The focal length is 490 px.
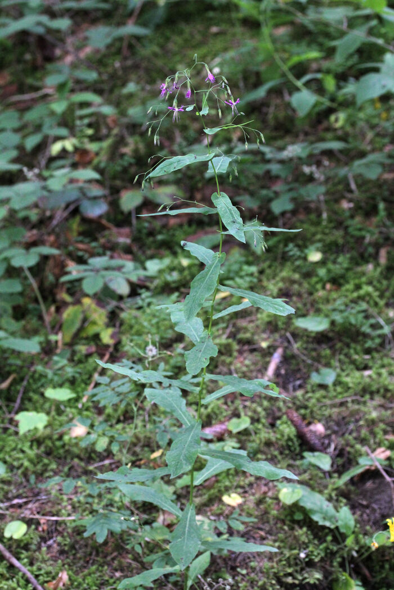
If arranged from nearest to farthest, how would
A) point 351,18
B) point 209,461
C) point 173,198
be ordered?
point 209,461
point 173,198
point 351,18

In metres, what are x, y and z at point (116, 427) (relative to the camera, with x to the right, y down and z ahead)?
(-0.37, 0.61, 2.26)

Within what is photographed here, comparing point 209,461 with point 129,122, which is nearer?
point 209,461

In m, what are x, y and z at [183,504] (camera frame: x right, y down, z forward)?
(-0.06, 0.91, 2.12)

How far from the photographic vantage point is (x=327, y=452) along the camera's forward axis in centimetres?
234

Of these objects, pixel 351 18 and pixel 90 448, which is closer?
pixel 90 448

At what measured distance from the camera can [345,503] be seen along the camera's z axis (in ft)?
7.01

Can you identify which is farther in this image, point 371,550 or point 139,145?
point 139,145

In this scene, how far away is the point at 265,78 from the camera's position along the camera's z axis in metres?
4.25

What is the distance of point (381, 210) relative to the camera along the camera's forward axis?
345cm

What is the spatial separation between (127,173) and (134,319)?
5.21 ft

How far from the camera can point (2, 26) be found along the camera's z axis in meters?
5.54

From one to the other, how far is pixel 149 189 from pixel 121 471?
2.56m

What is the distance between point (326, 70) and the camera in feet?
14.9

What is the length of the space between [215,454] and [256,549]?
1.18ft

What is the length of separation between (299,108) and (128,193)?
4.61 feet

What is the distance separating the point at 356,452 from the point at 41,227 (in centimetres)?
283

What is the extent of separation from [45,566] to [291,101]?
333 centimetres

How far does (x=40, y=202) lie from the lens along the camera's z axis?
385 cm

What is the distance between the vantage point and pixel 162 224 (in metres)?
3.84

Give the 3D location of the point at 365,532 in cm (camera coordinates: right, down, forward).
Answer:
(70, 99, 204)

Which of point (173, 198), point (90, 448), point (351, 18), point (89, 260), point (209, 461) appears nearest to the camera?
point (209, 461)

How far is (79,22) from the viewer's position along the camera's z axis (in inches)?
230
